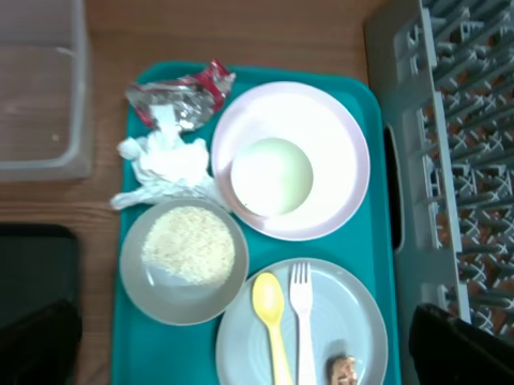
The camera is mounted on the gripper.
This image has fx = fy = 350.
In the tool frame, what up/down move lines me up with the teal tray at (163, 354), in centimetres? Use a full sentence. The up/down move of the end effector in its own frame that lines it up with the teal tray at (163, 354) is 23.3 centimetres down.
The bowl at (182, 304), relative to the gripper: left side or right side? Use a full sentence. From the hand's current position, the bowl at (182, 304) is to the left.
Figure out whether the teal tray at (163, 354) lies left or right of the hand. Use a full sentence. Aligning the TCP with the teal tray at (163, 354) requires a shift to the left.
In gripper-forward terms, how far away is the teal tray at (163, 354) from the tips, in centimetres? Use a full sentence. For the fingertips to be even with the teal tray at (163, 354), the arm must advance 17.6 centimetres.
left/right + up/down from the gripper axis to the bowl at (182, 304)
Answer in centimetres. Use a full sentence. To center the bowl at (182, 304) on the tool axis, the gripper moves 6.4 centimetres left and 18.5 centimetres down.
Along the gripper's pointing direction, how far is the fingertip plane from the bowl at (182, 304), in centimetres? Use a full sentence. In the gripper's forward direction, the gap from the tips to the bowl at (182, 304) measures 19.7 centimetres.
